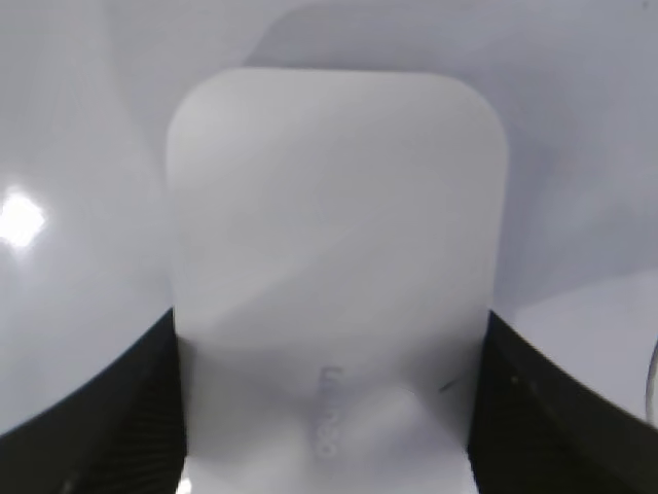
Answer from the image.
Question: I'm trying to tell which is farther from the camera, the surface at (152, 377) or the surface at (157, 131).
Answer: surface at (157, 131)

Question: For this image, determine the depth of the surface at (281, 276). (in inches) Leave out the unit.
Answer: 4.0

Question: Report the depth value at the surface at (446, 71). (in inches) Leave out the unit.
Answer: 4.6

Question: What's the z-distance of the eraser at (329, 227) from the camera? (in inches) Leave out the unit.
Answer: 3.9

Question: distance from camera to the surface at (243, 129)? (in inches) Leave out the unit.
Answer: 3.8

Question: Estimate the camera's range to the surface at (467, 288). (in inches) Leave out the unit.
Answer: 4.1

